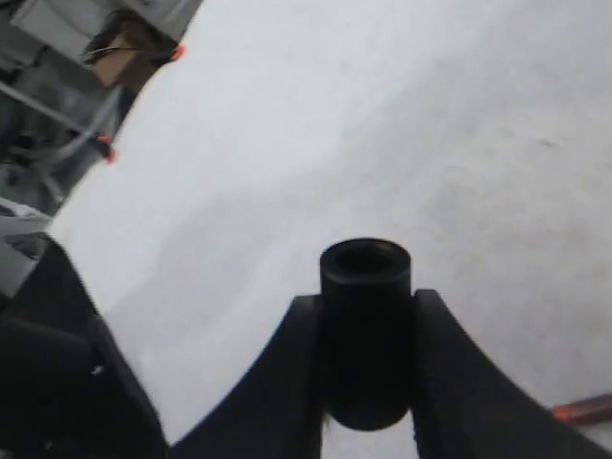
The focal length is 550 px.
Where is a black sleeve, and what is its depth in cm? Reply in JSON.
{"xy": [367, 354], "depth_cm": 10.3}
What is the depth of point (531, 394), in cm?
26.8
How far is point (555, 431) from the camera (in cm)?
6.9
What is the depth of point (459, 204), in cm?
35.2
